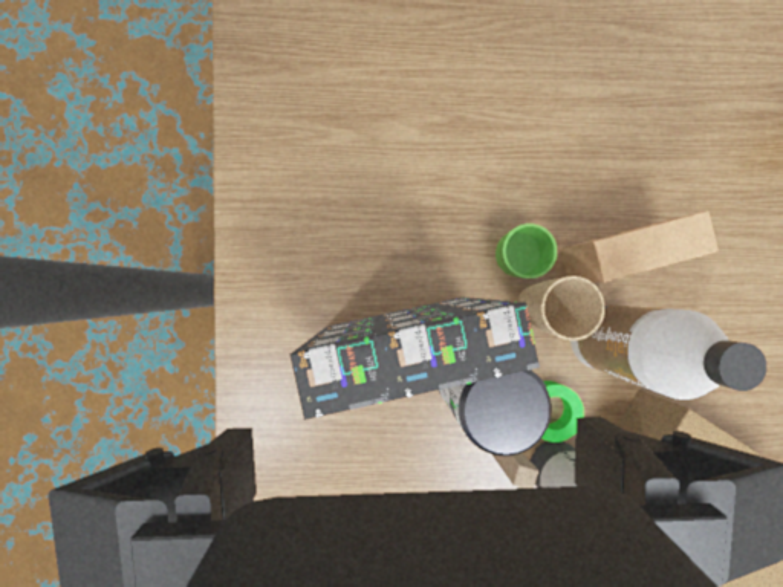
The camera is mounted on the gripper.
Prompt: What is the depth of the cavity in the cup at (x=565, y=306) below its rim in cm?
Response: 6.8 cm

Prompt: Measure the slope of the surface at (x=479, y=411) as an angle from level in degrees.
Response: 0°

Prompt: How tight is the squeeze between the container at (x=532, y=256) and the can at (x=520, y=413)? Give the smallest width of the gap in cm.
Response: 7.0 cm

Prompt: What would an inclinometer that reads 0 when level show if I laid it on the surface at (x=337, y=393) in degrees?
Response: 0°

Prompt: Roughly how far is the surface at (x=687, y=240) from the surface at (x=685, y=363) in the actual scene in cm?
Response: 12.6 cm

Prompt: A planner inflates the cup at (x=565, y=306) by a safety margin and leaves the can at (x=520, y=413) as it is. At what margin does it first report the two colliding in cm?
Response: 3.8 cm

